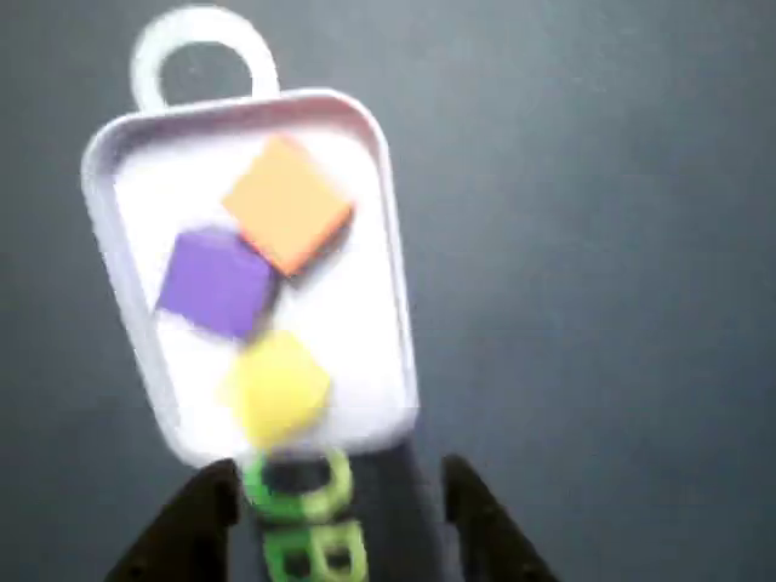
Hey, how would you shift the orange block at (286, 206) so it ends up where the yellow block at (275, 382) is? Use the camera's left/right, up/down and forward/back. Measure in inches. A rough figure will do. Left: 0 inches, down: 2 inches, forward: 1 inch.
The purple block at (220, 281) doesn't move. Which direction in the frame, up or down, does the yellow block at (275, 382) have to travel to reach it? Up.
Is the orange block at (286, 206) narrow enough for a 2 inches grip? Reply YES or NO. YES.
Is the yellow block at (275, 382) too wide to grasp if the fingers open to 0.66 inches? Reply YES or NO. YES.
